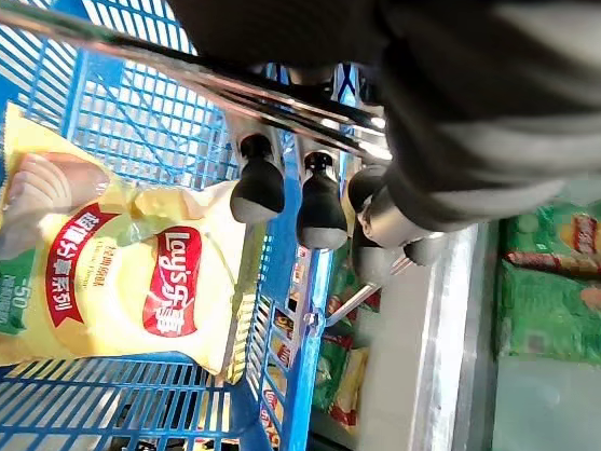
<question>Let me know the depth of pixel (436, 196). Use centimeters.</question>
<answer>Roughly 7.2 cm</answer>
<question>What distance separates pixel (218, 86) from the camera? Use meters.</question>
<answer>Roughly 0.101 m</answer>
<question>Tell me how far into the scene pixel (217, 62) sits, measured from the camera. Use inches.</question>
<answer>Roughly 3.8 in</answer>
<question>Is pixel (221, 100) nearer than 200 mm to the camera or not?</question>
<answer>Yes</answer>
